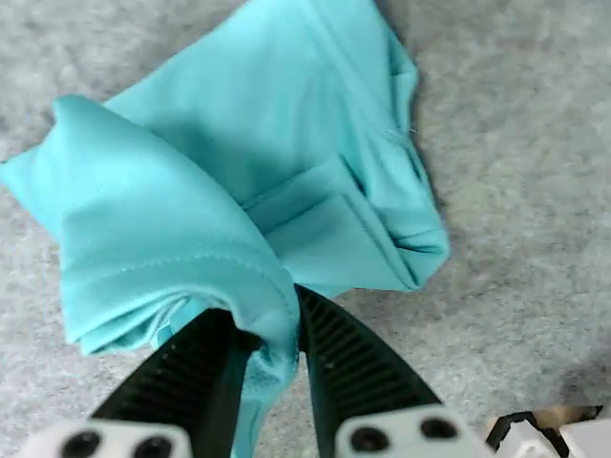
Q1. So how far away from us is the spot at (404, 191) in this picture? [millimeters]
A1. 200 mm

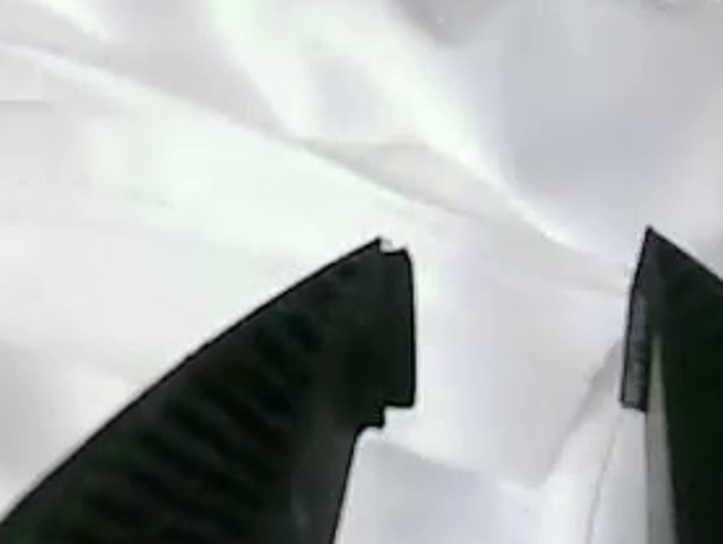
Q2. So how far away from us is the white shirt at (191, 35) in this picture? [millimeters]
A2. 151 mm

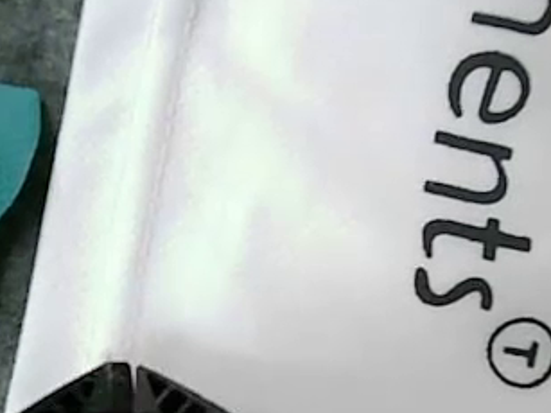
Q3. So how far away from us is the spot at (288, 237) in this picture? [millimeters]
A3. 140 mm

